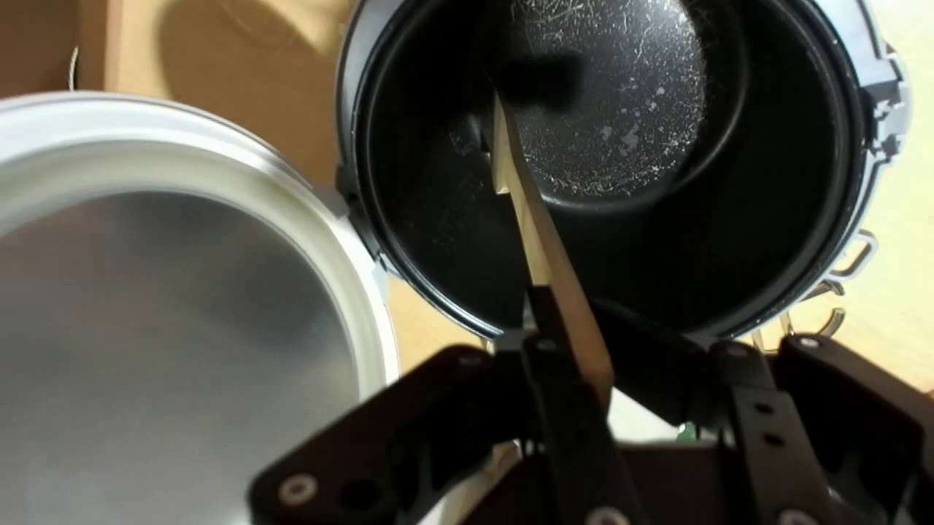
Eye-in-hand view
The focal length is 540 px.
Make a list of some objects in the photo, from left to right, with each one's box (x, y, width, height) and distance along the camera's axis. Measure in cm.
1. white round pot: [0, 93, 398, 432], 22.8 cm
2. black cooking pot: [338, 0, 570, 338], 38.7 cm

